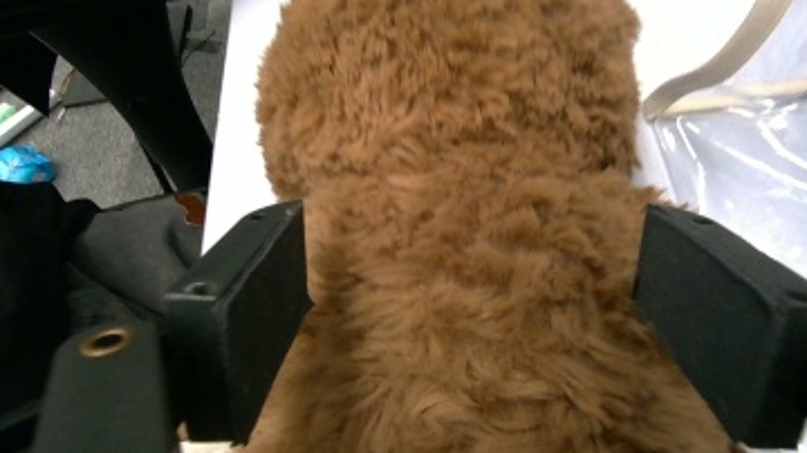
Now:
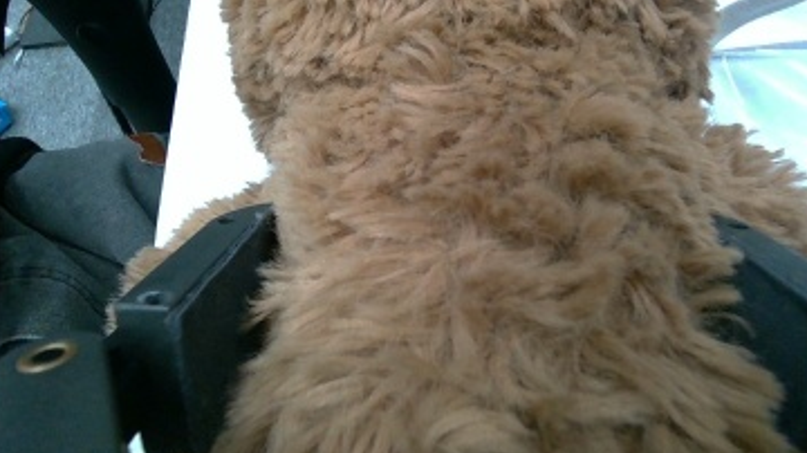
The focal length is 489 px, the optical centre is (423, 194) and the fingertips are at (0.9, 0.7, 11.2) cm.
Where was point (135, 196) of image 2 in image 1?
[180, 256]
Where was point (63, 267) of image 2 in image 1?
[124, 317]
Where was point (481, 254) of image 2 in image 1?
[448, 293]
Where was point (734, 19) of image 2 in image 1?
[671, 94]
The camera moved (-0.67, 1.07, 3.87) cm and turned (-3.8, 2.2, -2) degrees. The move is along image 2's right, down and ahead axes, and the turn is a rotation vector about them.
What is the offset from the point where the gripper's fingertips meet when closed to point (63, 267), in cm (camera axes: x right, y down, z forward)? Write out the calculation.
In image 1: (124, 317)
Lens distortion: small
Corrected for the turn = (124, 317) rotated by (3.8, -2.2, 2) degrees = (98, 275)
Parallax in x = 98 − 63 = 35 px
Pixels from centre = 98 − 423 = -325 px
Depth = (focal length × move right − pixels from centre × move ahead) / parallax = (489 × (-0.67) − (-325) × 3.87) / 35 = (-327.63 − (-1257.75)) / 35 = 930.12 / 35 = 26.6 cm
Right of the camera ≈ -19.8 cm
Down from the camera ≈ 4.0 cm
From the fingertips = (right, down, depth) − fingertips = (-19.8, 4.0, 26.6) − (0.9, 0.7, 11.2) = (-20.7, 3.3, 15.4) cm
Between the fingers? no
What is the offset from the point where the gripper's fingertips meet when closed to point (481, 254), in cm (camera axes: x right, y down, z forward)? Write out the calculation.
In image 1: (448, 293)
Lens distortion: small
Corrected for the turn = (448, 293) rotated by (3.8, -2.2, 2) degrees = (426, 260)
Parallax in x = 426 − 481 = -55 px
Pixels from centre = 426 − 423 = 3 px
Depth = (focal length × move right − pixels from centre × move ahead) / parallax = (489 × (-0.67) − 3 × 3.87) / (-55) = (-327.63 − 11.61) / (-55) = -339.24 / (-55) = 6.2 cm
Right of the camera = (x − centre x) × depth / focal length = (481 − 423) × 6.2 / 489 = 0.7 cm
Down from the camera = (y − centre y) × depth / focal length = (254 − 194) × 6.2 / 489 = 0.8 cm
From the fingertips = (right, down, depth) − fingertips = (0.7, 0.8, 6.2) − (0.9, 0.7, 11.2) = (-0.2, 0.1, -5.0) cm
Between the fingers? maybe
